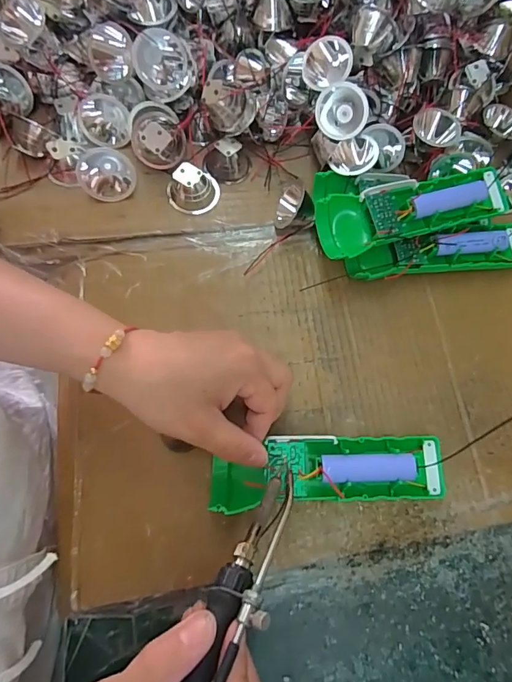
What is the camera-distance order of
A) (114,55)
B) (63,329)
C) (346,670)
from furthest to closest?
(114,55)
(346,670)
(63,329)

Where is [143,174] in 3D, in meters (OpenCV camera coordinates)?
(-0.093, -0.148, 0.382)

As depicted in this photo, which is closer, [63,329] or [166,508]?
[63,329]

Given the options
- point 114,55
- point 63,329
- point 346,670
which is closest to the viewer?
point 63,329

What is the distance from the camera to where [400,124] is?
1.160 feet

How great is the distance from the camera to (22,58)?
14.34 inches

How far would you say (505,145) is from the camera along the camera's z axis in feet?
1.163

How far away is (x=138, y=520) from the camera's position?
0.318m

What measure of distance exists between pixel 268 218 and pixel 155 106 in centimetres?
13.0

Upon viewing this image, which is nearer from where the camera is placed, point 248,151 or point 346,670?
point 346,670

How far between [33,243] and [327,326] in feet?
0.791

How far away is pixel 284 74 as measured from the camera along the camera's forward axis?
0.348 meters

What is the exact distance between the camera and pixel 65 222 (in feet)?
1.197

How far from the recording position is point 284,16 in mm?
354

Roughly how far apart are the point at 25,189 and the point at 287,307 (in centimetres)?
23.1

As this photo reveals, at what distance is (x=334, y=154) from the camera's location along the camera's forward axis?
0.362m

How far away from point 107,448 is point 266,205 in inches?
9.07

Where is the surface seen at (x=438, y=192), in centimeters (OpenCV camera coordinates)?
(14.4, -11.7, 31.2)

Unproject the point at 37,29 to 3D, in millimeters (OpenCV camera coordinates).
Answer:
(-163, -241, 340)

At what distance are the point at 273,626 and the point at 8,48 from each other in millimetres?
476

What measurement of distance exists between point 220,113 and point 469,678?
443mm

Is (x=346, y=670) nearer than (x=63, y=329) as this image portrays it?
No

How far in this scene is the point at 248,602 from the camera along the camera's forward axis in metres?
0.228
